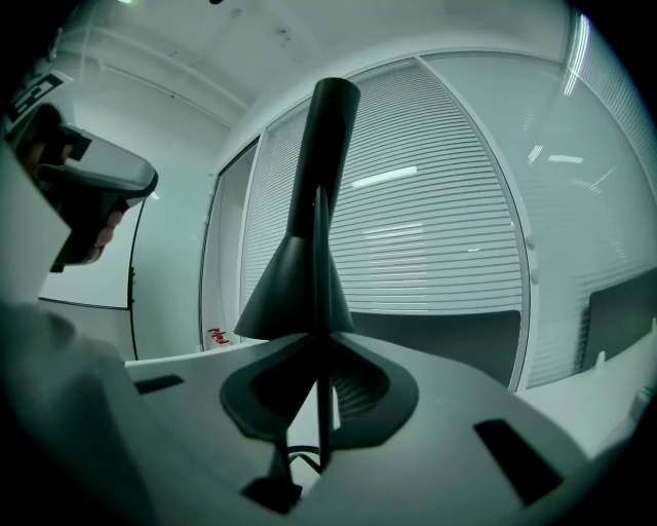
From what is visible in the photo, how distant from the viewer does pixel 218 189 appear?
1.452 m

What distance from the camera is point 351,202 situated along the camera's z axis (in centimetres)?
54.6

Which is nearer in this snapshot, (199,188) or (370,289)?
(370,289)

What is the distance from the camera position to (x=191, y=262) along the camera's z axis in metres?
1.245

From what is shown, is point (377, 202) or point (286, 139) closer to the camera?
point (377, 202)

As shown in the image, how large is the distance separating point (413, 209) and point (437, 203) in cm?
7.9

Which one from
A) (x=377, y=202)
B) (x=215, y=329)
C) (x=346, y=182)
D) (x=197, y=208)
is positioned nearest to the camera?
(x=377, y=202)

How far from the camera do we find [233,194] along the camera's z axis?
6.017ft

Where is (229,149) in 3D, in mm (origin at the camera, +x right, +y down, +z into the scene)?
(-1112, -1229, 1334)

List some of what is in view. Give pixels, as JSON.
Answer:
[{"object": "thin stem", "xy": [323, 410]}]

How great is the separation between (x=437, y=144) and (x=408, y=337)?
0.647 meters

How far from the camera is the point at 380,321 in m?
0.442

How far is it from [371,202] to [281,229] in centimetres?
42.6

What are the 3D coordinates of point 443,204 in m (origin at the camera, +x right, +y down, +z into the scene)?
(0.344, -0.165, 0.389)

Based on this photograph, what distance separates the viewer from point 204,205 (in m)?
1.363

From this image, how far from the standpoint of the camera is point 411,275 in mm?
420

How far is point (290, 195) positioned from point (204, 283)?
4.338 feet

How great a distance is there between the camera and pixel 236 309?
2.634 ft
